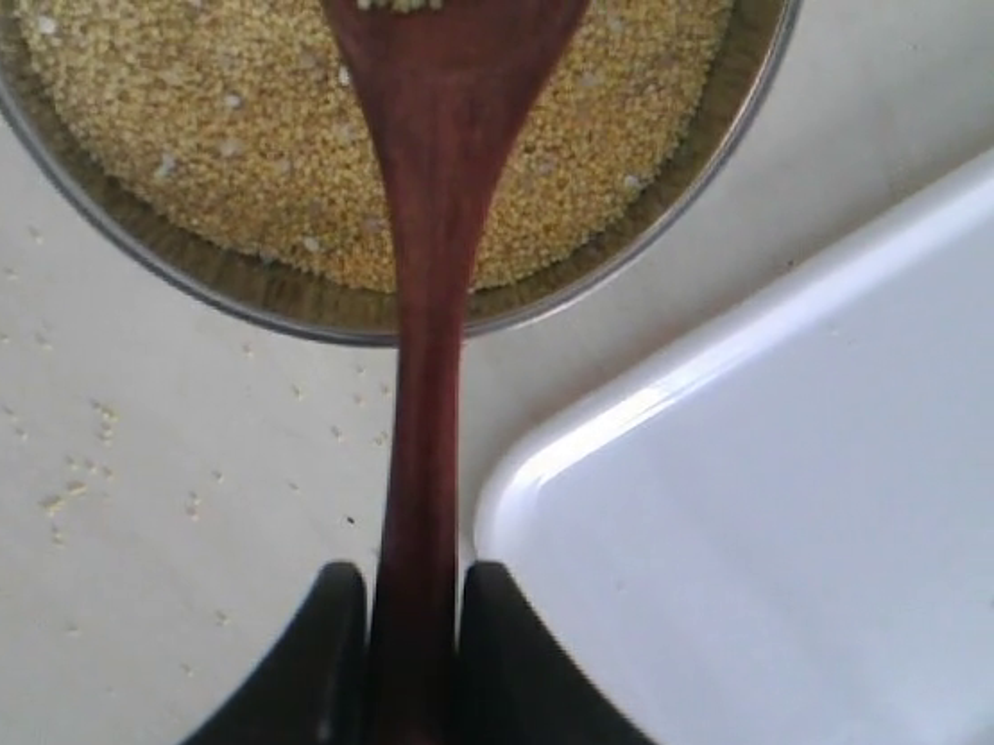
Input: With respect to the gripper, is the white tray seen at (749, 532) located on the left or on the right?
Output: My answer: right.
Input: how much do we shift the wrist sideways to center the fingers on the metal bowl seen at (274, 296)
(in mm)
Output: That's 25 mm to the left.
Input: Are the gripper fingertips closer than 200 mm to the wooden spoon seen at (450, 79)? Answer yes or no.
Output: yes
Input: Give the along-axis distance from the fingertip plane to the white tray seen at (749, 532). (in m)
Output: 0.120 m along the approach axis.
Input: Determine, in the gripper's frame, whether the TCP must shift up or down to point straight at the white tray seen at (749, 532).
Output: Move down.
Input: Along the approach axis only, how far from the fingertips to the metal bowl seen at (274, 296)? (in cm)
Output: I'd say 5.8 cm.
